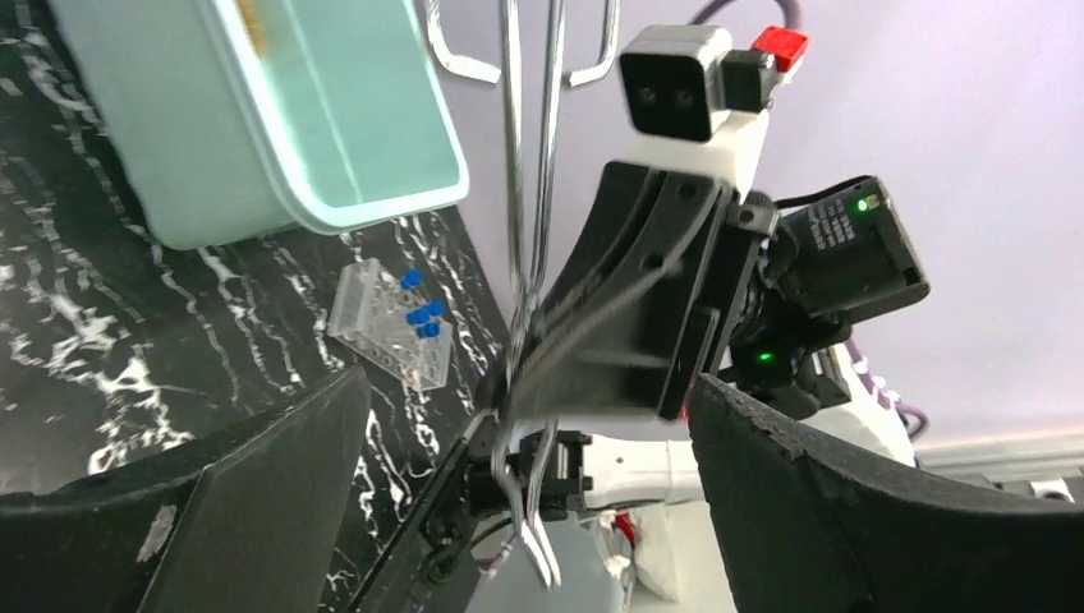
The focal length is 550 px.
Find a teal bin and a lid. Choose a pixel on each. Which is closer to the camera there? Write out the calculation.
Teal bin: at (220, 147), depth ≈ 29.8 cm
Lid: at (325, 60), depth ≈ 46.8 cm
Depths: 29.8 < 46.8
Answer: teal bin
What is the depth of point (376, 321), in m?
0.489
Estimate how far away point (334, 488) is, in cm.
12.5
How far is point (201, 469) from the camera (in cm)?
7.9
